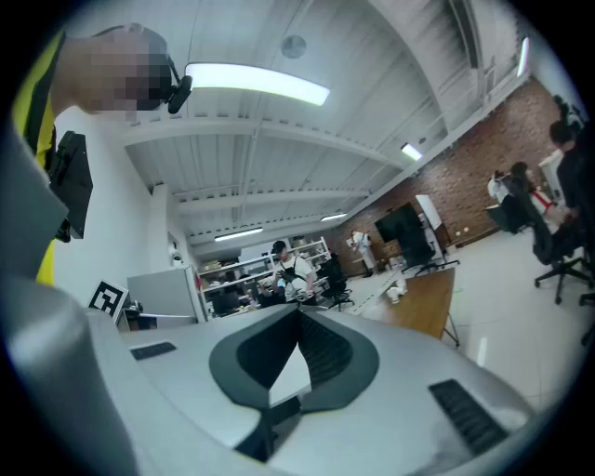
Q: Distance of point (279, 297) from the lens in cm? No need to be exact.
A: 231 cm
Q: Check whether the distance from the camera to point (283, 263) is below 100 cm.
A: Nope
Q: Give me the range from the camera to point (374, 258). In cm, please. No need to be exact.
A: 464 cm
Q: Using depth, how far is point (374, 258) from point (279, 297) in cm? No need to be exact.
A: 385 cm
